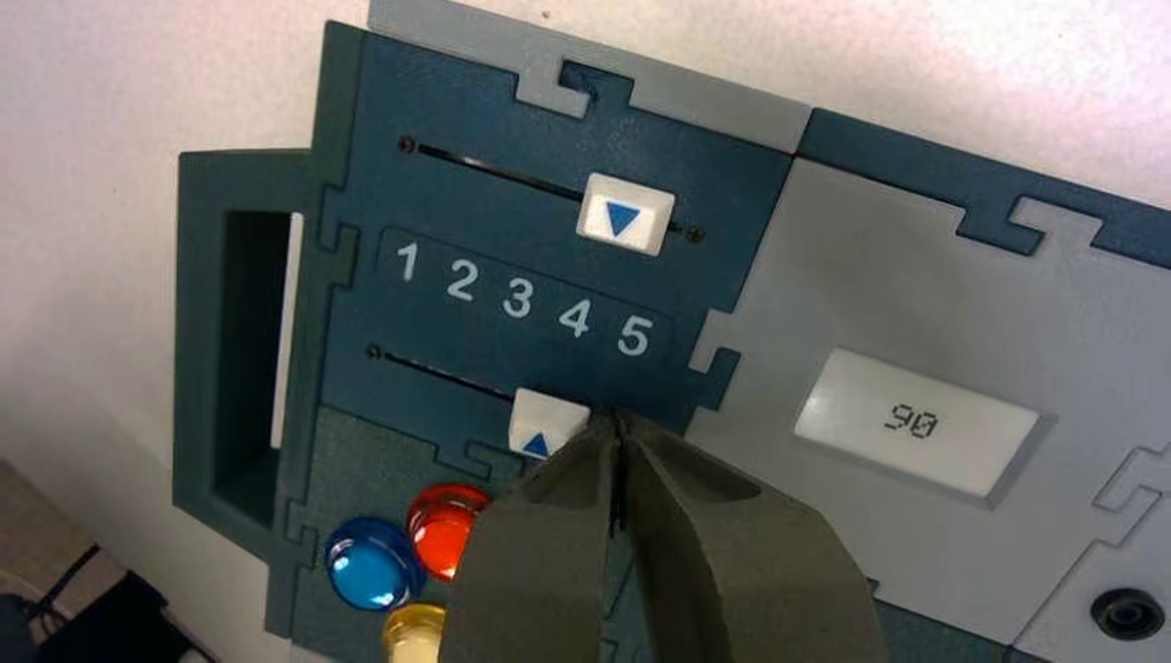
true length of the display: 0.049 metres
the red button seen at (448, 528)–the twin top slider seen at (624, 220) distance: 0.101 metres
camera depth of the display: 0.139 metres
